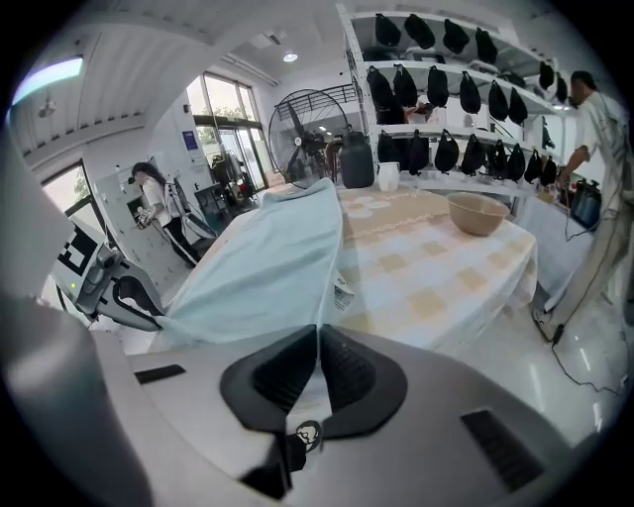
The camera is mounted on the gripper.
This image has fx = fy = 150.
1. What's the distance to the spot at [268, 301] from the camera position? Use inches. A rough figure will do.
Looks like 6 inches.
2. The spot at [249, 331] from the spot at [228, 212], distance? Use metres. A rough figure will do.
Roughly 3.83 metres in a straight line.
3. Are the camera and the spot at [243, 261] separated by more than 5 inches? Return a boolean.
True
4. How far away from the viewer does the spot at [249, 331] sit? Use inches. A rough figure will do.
Close to 6 inches.
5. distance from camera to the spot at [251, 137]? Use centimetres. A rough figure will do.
The camera is 423 centimetres from the spot at [251, 137].
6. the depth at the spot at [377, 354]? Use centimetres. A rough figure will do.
6 centimetres or so.
